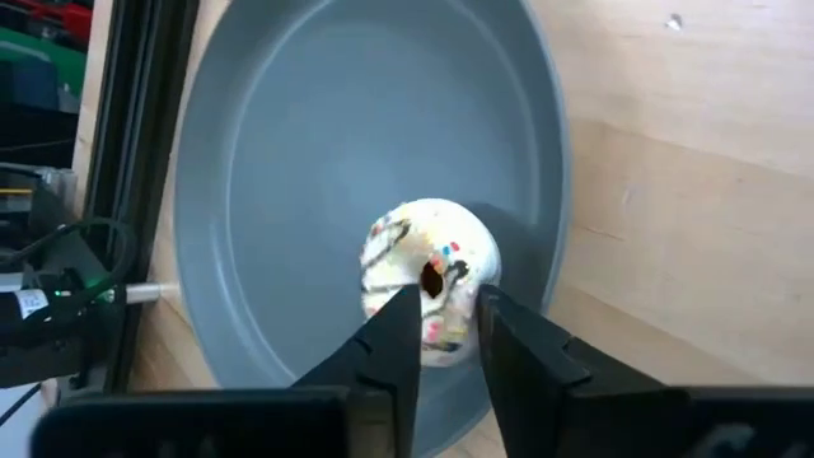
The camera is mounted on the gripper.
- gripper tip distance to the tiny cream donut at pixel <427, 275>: 10 millimetres
